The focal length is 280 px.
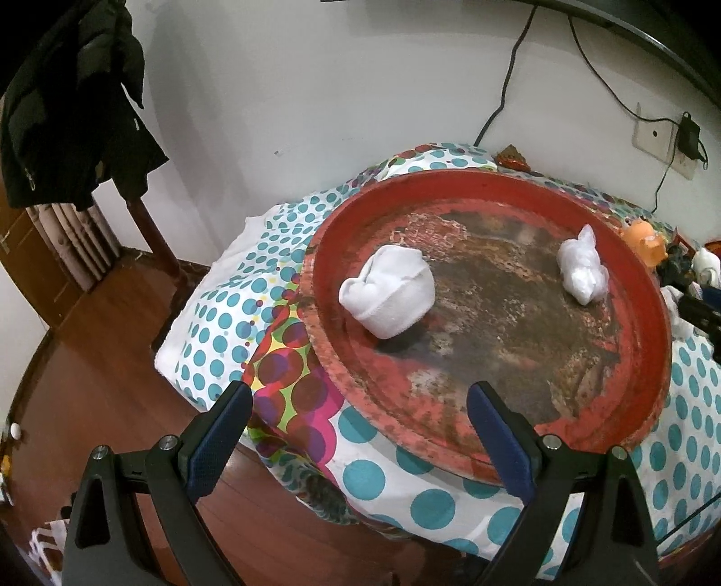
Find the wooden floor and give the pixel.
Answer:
[90,361]

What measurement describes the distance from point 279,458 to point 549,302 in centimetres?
28.8

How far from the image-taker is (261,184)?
2.188 feet

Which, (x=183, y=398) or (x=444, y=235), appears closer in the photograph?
(x=444, y=235)

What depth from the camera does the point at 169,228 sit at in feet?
3.48

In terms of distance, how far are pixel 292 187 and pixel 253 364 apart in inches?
22.27

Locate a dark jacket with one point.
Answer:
(72, 104)

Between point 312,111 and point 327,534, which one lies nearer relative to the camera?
point 312,111

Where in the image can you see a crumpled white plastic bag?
(581, 264)

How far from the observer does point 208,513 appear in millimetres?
583

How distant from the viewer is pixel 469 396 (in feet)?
0.35

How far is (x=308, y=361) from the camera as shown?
18.9cm

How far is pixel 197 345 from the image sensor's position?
0.36 meters

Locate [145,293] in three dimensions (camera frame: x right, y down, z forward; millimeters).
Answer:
(-1265, -74, 1288)

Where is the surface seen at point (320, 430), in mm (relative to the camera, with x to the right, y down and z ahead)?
(-23, 75, 154)

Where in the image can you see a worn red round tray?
[627,256]

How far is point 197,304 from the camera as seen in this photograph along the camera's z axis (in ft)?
1.38

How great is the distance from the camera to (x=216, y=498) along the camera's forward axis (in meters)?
0.62

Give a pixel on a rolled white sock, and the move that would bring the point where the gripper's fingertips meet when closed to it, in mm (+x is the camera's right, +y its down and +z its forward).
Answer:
[390, 295], offset (19, -41, 33)

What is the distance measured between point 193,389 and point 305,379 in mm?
273

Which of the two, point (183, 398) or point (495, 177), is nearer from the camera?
point (495, 177)

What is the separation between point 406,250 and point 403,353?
0.224 ft
